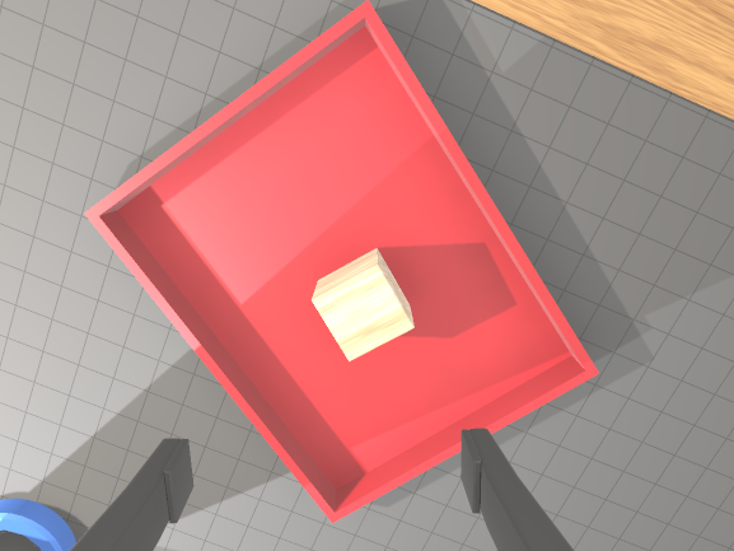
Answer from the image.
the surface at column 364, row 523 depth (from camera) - 44 cm
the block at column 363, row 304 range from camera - 34 cm
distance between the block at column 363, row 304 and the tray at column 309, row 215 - 8 cm
